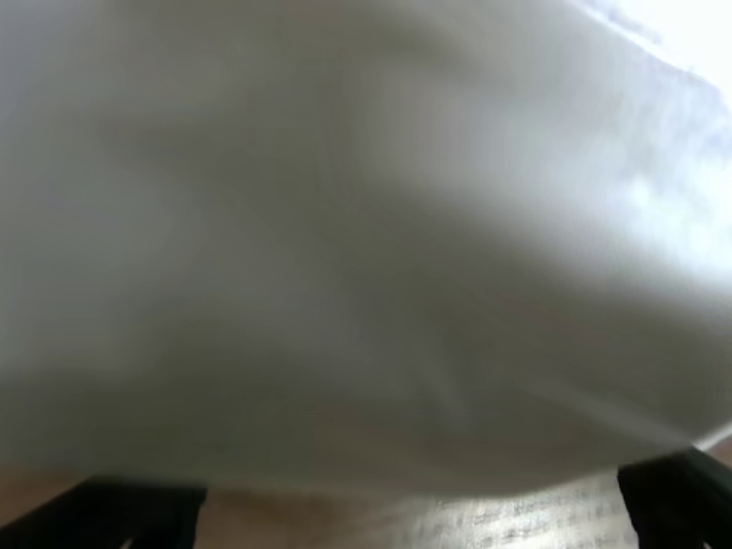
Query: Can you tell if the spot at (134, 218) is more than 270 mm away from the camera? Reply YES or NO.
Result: NO
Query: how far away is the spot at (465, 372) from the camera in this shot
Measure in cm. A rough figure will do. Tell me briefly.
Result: The depth of the spot at (465, 372) is 11 cm.
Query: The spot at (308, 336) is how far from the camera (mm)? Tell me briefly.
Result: The depth of the spot at (308, 336) is 113 mm.
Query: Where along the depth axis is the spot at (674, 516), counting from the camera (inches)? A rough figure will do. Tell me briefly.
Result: The camera is separated from the spot at (674, 516) by 3 in.
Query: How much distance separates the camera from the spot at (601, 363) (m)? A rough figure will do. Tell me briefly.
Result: The distance between the lens and the spot at (601, 363) is 0.11 m.
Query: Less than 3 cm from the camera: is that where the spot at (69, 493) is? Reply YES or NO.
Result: NO
